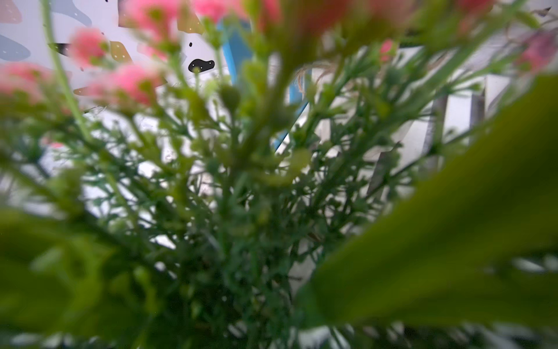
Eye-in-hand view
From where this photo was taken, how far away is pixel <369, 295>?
8.7cm.
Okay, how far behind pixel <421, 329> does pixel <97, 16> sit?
22.5cm.
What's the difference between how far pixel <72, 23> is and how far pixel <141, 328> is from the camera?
21.7cm.
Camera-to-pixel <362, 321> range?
9.4cm.
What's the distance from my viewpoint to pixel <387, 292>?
8.2cm.
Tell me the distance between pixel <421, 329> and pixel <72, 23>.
47.5cm.
